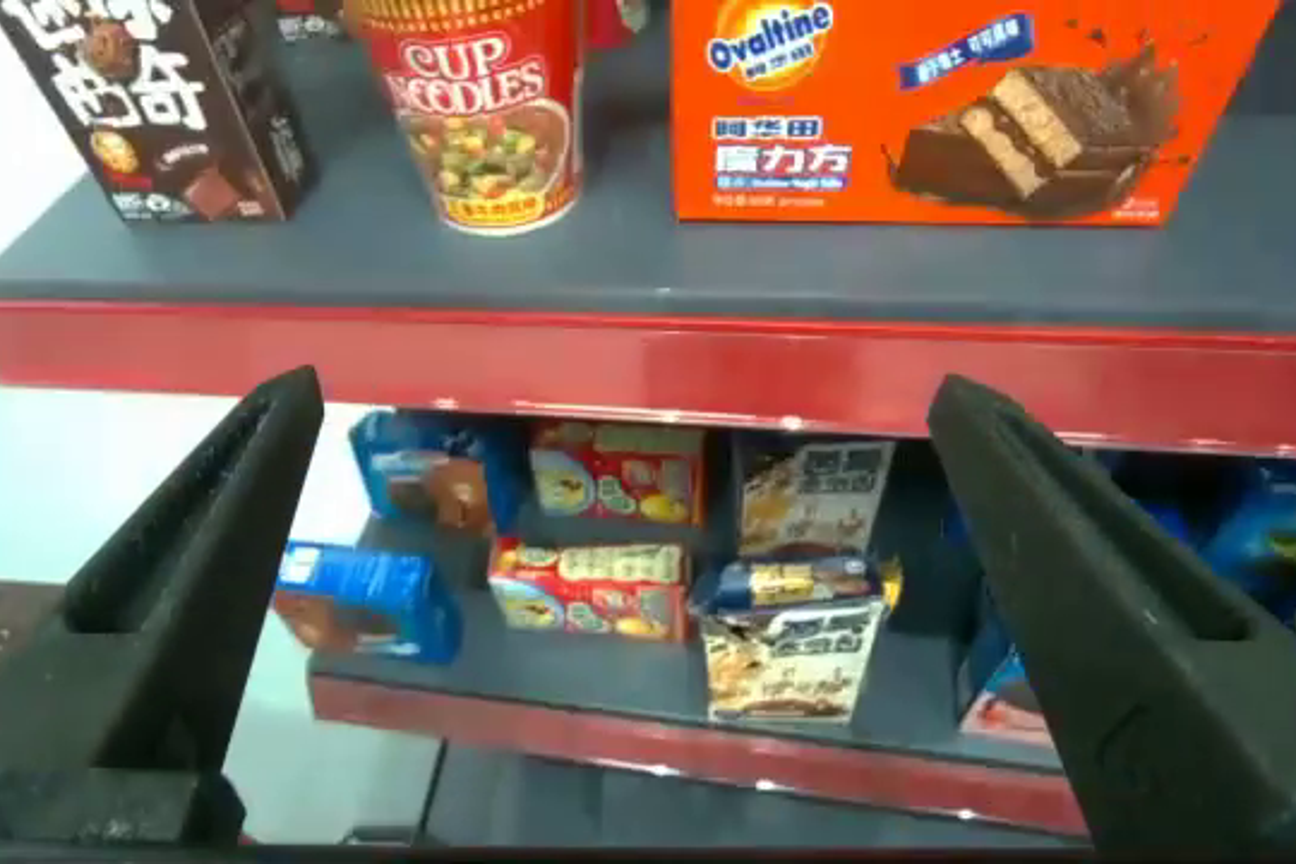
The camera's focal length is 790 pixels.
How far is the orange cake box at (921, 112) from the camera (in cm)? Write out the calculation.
Actual size ≈ 17.3 cm
Endpoints: (673, 112), (1220, 112)
Size in the image = 1220 - 673 = 547 px
Distance = focal length · actual size / size in the image = 790 · 17.3 / 547 = 25.0 cm
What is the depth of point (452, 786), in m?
0.952
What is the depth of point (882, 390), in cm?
28.2
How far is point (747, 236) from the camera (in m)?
0.308
